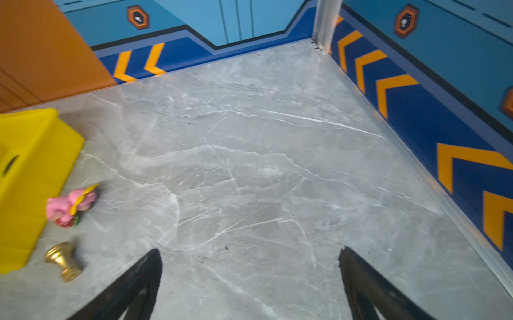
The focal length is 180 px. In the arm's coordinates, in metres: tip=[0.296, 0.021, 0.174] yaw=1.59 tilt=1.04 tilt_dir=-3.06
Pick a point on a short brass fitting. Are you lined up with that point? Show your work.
Short brass fitting: pixel (63, 260)
Spot straight below the gripper: (263, 269)
Error right in the image ≈ -0.268 m
Error up in the image ≈ 0.012 m
Image right, in the arm's axes = (cos(yaw), sin(yaw)) = (cos(1.59), sin(1.59)) = (-0.019, 1.000)
Image up, in the arm's axes = (-sin(yaw), cos(yaw)) = (-1.000, -0.019)
Move = error right × image right + error up × image up = -0.268 × (-0.019, 1.000) + 0.012 × (-1.000, -0.019) = (-0.007, -0.268) m
New position = tip + move = (0.296, 0.021) + (-0.007, -0.268) = (0.289, -0.247) m
Length of the move = √((-0.007)² + (-0.268)²) = 0.268 m
Lined up (within 0.02 m)? 0.268 ≥ 0.02, so no
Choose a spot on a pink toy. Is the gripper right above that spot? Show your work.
Pink toy: pixel (69, 204)
Spot straight below the gripper: (263, 269)
Error right in the image ≈ -0.282 m
Error up in the image ≈ 0.079 m
Image right, in the arm's axes = (cos(yaw), sin(yaw)) = (cos(1.59), sin(1.59)) = (-0.019, 1.000)
Image up, in the arm's axes = (-sin(yaw), cos(yaw)) = (-1.000, -0.019)
Move = error right × image right + error up × image up = -0.282 × (-0.019, 1.000) + 0.079 × (-1.000, -0.019) = (-0.074, -0.284) m
New position = tip + move = (0.296, 0.021) + (-0.074, -0.284) = (0.222, -0.263) m
Length of the move = √((-0.074)² + (-0.284)²) = 0.293 m
Lined up (within 0.02 m)? 0.293 ≥ 0.02, so no
